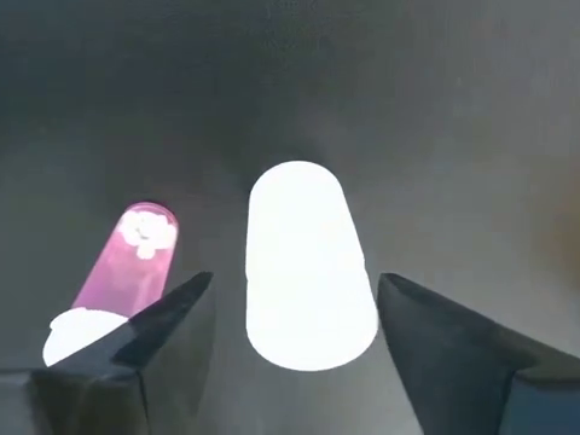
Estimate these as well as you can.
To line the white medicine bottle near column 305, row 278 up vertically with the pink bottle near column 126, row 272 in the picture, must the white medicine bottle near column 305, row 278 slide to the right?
No.
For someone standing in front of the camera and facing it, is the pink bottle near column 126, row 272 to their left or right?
Right.
